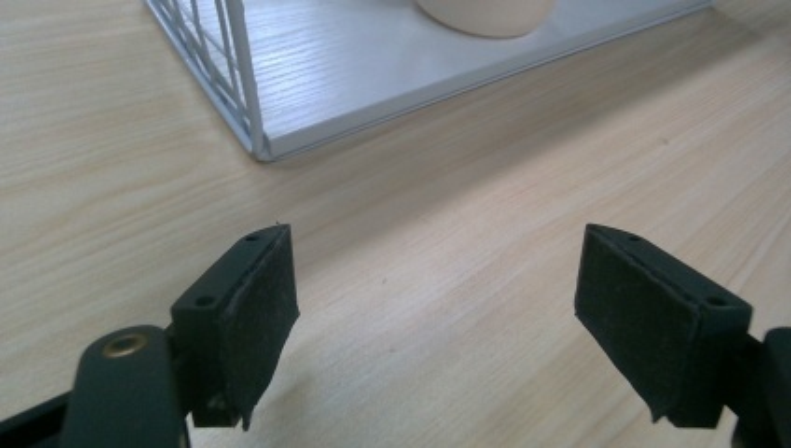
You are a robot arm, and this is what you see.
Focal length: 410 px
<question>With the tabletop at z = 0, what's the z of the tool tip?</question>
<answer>The drop is 3.2 centimeters.</answer>
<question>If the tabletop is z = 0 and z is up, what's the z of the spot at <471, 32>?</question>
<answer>Its height is 2.0 centimeters.</answer>
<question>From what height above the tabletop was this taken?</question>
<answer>The camera is at 12.5 centimeters.</answer>
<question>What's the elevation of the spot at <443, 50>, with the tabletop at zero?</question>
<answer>It's 1.6 centimeters up.</answer>
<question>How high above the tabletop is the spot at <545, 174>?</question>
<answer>Its height is 0.0 centimeters.</answer>
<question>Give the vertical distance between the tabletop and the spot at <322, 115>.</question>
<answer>Its height is 1.5 centimeters.</answer>
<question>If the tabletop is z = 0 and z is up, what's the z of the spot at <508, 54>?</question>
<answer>Its height is 1.7 centimeters.</answer>
